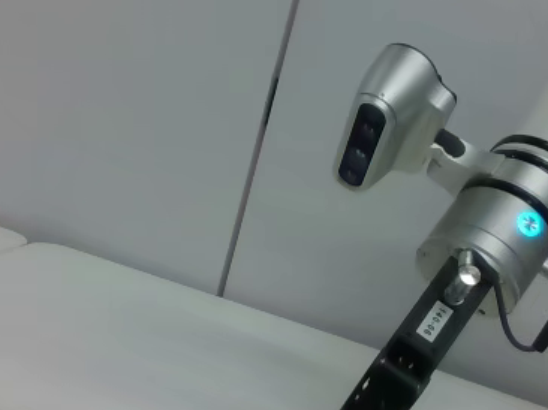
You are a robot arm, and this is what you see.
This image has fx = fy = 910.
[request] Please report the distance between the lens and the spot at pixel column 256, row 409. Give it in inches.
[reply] 23.4
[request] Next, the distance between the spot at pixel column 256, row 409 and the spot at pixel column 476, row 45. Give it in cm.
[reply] 35.6
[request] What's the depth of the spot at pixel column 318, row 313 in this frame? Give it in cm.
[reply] 81.3
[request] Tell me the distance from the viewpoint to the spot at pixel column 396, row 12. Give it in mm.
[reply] 770
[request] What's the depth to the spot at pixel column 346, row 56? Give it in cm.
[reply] 78.3
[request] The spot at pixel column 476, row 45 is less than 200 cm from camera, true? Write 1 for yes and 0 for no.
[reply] 1
